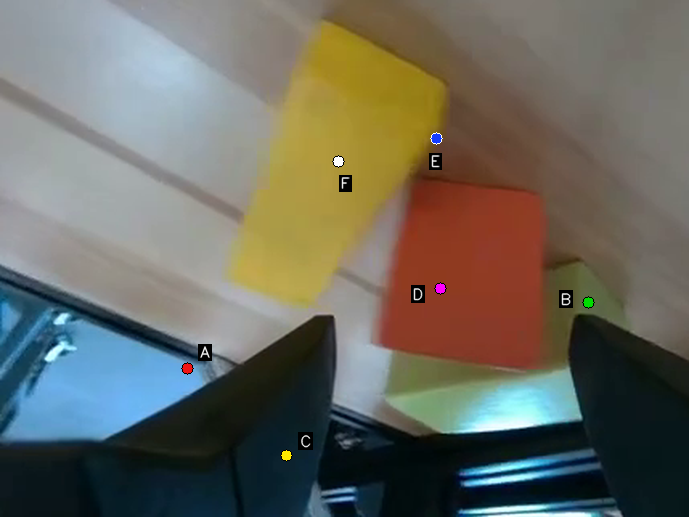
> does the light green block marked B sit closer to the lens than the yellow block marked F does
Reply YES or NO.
NO.
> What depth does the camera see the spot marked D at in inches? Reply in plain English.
Close to 4.2 inches.
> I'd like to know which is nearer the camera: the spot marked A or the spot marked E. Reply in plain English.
The spot marked E, I think.
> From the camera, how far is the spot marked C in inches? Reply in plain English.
Estimated at 3.2 inches.
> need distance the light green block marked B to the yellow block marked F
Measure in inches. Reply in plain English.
Looks like 2.9 inches.
